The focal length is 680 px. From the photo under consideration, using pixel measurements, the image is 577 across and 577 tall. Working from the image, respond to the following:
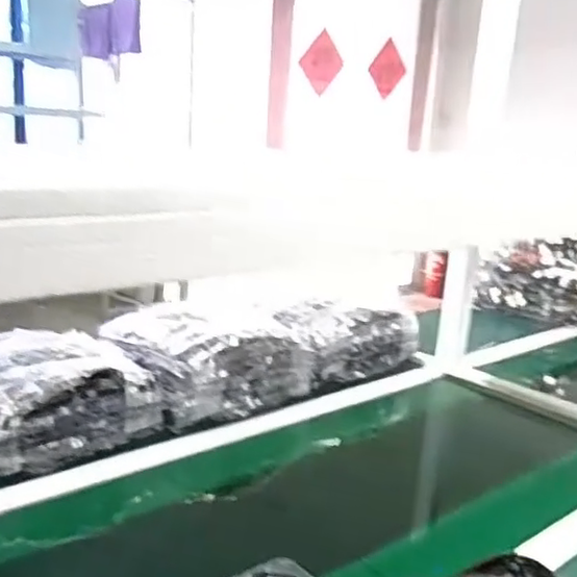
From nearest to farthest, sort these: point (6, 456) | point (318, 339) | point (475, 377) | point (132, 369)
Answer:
point (6, 456), point (132, 369), point (318, 339), point (475, 377)

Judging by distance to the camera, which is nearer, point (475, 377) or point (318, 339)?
point (318, 339)

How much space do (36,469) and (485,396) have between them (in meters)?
0.791

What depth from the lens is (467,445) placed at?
1.335 metres

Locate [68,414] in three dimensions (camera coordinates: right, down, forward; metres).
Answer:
(-0.288, 0.165, 0.867)

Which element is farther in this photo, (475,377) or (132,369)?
(475,377)

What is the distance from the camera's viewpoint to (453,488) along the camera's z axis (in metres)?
1.384

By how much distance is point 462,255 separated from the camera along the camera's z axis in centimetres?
132.6

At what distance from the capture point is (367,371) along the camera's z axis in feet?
4.084

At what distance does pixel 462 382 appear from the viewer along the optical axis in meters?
1.293

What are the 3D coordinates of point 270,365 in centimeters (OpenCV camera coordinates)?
(-3.0, 12.6, 109.3)

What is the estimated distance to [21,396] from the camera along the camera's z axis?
851 mm

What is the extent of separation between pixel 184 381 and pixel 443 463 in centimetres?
66.0

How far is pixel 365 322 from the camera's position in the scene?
1251 mm

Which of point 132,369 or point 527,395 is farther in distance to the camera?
point 527,395

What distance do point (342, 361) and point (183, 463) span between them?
0.347m

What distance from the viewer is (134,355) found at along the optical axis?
1041 millimetres

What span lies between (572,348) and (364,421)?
0.746 m

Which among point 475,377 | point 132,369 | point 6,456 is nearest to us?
point 6,456

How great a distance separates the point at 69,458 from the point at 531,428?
31.72 inches

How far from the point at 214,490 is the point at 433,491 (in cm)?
55.1

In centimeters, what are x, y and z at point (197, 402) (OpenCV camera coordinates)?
(-13.6, 17.1, 99.4)

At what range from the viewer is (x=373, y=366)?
49.37 inches
